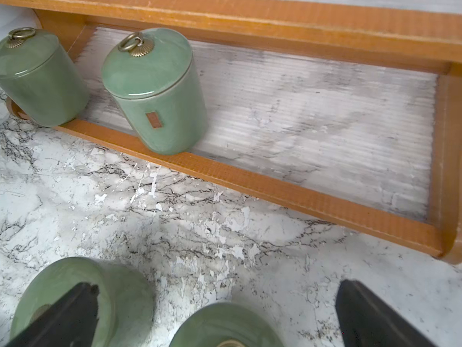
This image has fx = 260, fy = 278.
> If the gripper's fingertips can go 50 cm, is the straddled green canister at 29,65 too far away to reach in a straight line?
no
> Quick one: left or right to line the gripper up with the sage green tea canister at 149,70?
left
